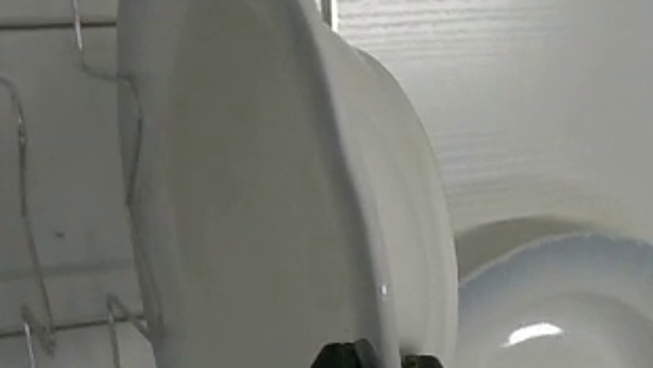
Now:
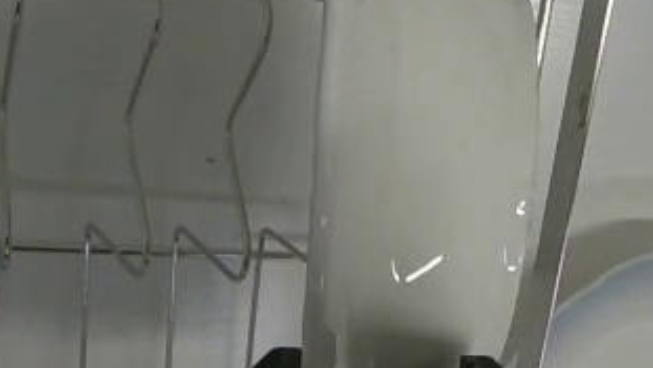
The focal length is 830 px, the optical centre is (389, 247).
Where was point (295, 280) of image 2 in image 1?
[173, 324]
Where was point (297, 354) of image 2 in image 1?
on the gripper
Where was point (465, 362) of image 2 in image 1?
on the gripper
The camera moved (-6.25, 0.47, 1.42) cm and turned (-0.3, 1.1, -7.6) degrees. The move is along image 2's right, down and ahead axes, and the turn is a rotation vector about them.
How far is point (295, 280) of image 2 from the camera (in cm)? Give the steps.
In image 1: (173, 324)
Lens distortion: small
With the camera's turn undone = (173, 324) rotated by (0.3, -1.1, 7.6) degrees = (148, 290)
Parallax in x = 148 - 295 = -147 px
Pixels from centre = 148 - 389 = -241 px
Depth = (focal length * move right - pixels from centre * move ahead) / parallax = (830 * (-6.25) - (-241) * 1.42) / (-147) = (-5187.5 - (-342.22)) / (-147) = -4845.28 / (-147) = 33.0 cm
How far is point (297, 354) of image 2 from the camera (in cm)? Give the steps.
In image 1: it moves with the camera, so can't triangulate
Estimated depth ≈ 14.5 cm
